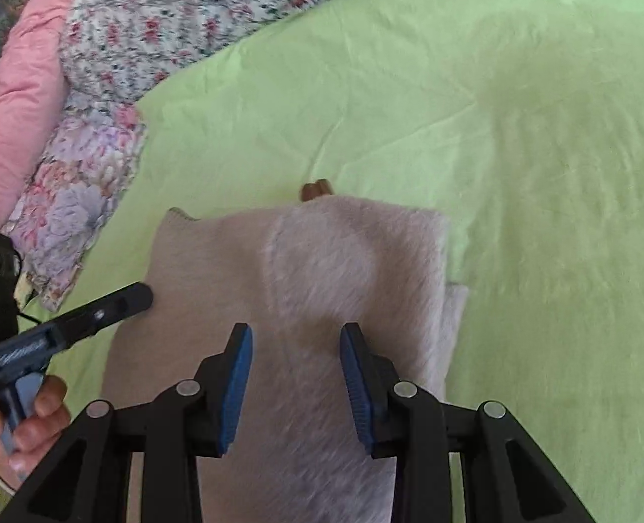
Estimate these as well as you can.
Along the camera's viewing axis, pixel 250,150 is 330mm out.
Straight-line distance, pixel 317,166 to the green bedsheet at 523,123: 180mm.
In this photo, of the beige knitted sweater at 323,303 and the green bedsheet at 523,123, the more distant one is the green bedsheet.
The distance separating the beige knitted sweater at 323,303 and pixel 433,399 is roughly 72mm.
